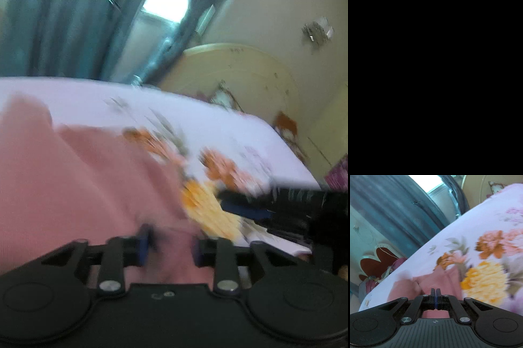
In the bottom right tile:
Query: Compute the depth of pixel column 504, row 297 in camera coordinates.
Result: 14.0 cm.
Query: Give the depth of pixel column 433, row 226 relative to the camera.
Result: 122.5 cm.
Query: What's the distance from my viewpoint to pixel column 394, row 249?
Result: 150.6 cm.
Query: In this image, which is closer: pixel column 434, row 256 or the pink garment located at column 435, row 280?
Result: The pink garment located at column 435, row 280.
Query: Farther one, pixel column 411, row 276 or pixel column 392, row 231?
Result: Pixel column 392, row 231.
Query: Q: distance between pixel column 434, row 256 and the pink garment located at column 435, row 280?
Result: 11.9 cm.
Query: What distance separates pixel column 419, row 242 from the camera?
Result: 138.6 cm.
